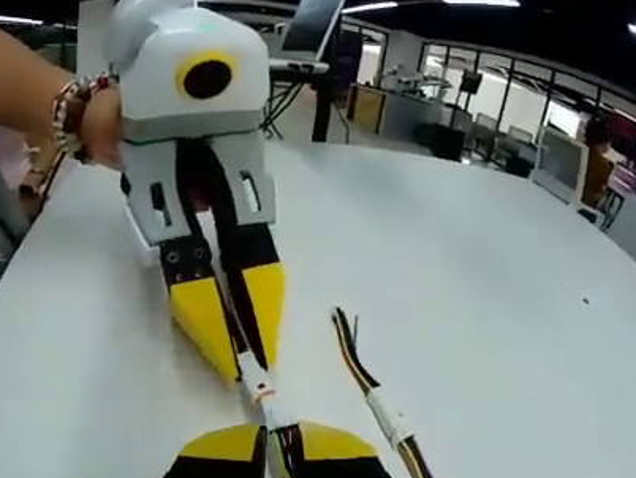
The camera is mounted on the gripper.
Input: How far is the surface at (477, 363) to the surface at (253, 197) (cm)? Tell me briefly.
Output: Taking depth into account, the surface at (477, 363) and the surface at (253, 197) are 18.3 cm apart.
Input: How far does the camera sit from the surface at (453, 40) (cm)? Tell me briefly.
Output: The camera sees the surface at (453, 40) at a depth of 512.7 cm.
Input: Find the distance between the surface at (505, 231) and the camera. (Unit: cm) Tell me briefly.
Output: The surface at (505, 231) sits 44.7 cm from the camera.
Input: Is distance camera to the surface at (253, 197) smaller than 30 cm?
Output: Yes.
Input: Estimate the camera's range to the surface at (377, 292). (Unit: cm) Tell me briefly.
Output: The surface at (377, 292) is at a depth of 25.4 cm.
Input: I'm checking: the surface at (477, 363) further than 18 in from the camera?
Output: No.
